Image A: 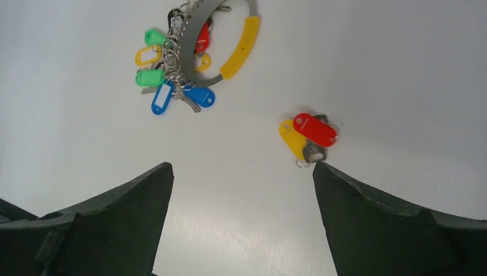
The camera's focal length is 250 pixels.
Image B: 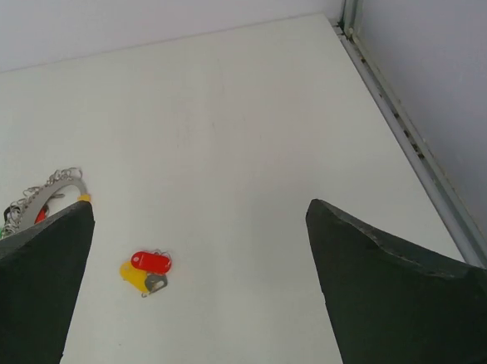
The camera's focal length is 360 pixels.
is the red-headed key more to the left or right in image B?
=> left
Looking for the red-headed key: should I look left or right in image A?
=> right
